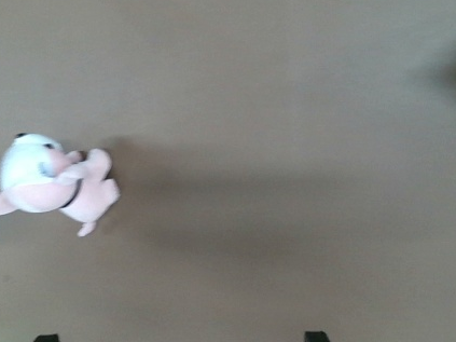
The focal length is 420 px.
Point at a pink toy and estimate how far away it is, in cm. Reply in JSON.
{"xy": [41, 178], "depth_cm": 56.4}
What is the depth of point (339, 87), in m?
0.56
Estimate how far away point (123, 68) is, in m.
0.66
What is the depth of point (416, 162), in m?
0.54
